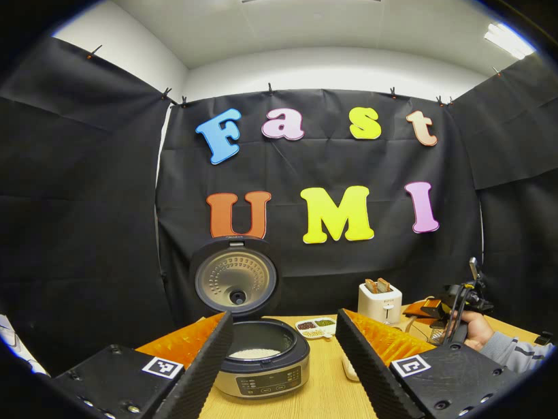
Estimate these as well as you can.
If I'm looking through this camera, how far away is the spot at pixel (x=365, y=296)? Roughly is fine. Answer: Roughly 0.64 m from the viewpoint.
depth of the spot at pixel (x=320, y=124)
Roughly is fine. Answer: Close to 1.04 m.
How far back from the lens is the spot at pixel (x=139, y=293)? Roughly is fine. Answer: About 0.76 m from the camera.
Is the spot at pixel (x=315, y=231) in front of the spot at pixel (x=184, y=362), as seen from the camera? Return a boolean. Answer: False
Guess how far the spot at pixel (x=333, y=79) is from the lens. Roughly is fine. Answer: The depth is 1.17 m.
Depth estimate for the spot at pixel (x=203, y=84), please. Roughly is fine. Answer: That's 1.40 m.
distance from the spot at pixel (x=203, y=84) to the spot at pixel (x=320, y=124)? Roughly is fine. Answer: About 1.10 m apart.
